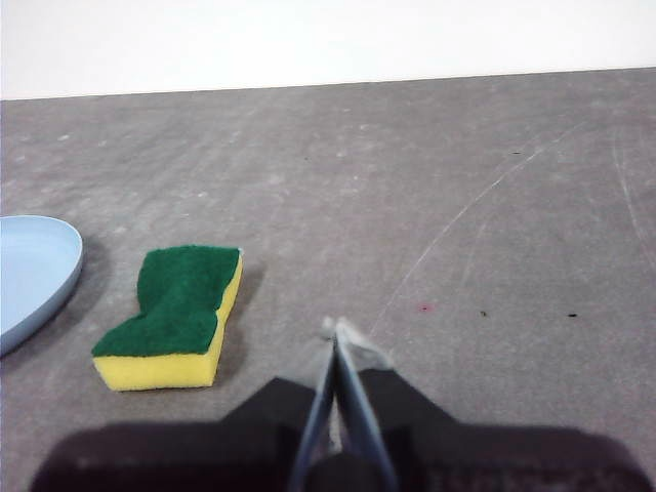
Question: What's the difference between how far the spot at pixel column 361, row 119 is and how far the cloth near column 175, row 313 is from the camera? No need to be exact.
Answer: 344 millimetres

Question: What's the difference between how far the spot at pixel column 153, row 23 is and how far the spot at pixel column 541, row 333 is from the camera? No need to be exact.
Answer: 466 millimetres

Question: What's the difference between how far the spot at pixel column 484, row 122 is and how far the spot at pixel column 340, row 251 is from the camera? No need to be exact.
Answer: 193 millimetres

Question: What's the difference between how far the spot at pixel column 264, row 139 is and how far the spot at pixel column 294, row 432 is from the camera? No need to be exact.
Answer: 512 millimetres

